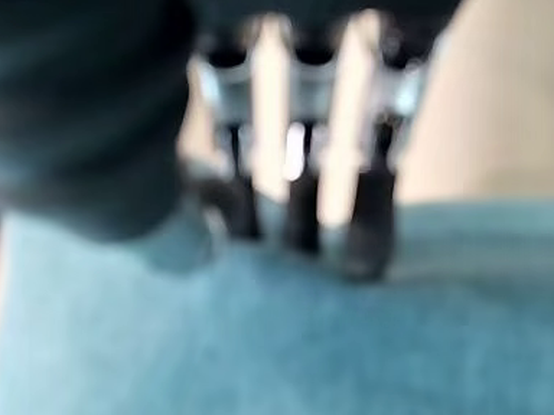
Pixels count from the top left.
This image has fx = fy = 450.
Seen from the camera, of the spot at <166, 61> and the spot at <103, 270> the further one is the spot at <103, 270>.
The spot at <484, 356> has a depth from the camera of 12 centimeters.
The spot at <232, 399> sits 12 centimeters from the camera.
The spot at <548, 277> sits 13 centimeters from the camera.
Seen from the camera, the spot at <185, 407> lies at a depth of 12 centimeters.
The distance of the spot at <484, 356> from the spot at <166, 61> is about 11 centimeters.
From the look of it, the spot at <319, 398> is 12 centimeters from the camera.
The estimated distance from the spot at <548, 277> to the spot at <232, 399> is 10 centimeters.
